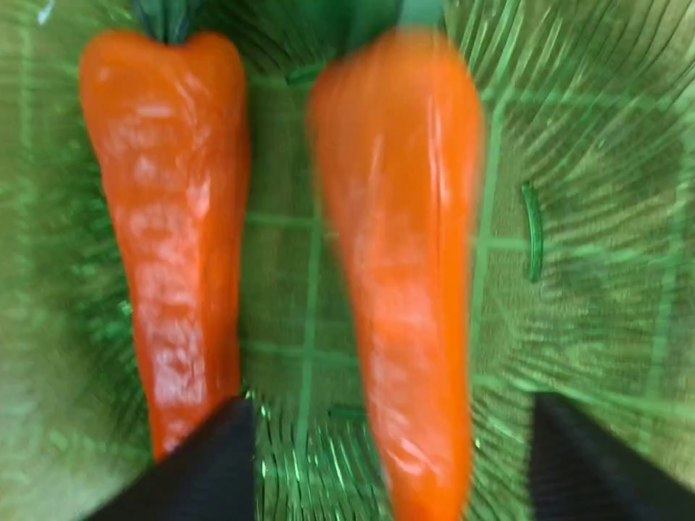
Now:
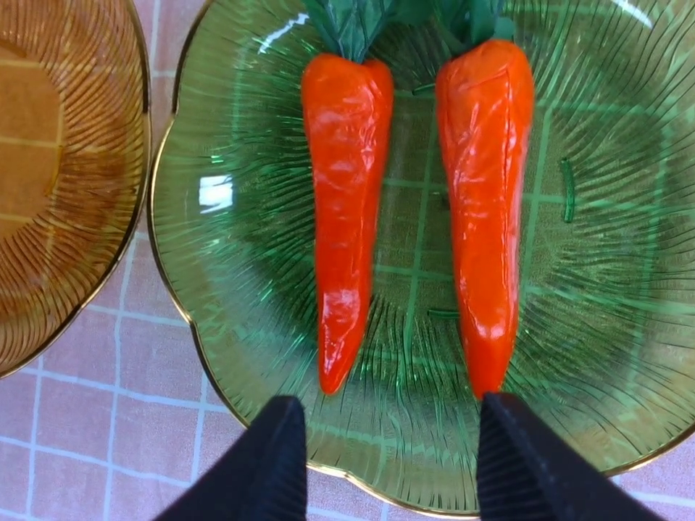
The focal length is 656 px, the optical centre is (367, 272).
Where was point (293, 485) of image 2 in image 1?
on the gripper
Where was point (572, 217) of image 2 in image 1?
[540, 272]
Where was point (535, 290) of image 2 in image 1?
[486, 382]
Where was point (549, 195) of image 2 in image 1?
[504, 238]
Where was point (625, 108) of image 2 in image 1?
[621, 99]
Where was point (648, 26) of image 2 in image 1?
out of view
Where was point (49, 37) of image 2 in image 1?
out of view
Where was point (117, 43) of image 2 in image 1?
out of view
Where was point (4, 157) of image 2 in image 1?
out of view
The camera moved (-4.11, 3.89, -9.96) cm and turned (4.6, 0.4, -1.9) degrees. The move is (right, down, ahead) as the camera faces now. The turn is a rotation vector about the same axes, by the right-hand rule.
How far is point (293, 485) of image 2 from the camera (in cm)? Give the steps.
Match in image 1: it moves with the camera, so can't triangulate
Depth ≈ 10.5 cm
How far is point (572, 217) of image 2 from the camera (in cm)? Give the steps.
Match in image 1: (540, 272)
Lens distortion: small
With the camera's turn undone = (540, 272) rotated by (-4.6, -0.4, 1.9) degrees = (535, 330)
Parallax in y = 330 - 217 = 113 px
Pixels from centre = 330 - 272 = 58 px
Depth = (focal length × move down - pixels from centre × move ahead) / parallax = (656 × 3.89 - 58 × (-9.96)) / 113 = (2551.84 - (-577.68)) / 113 = 3129.52 / 113 = 27.7 cm
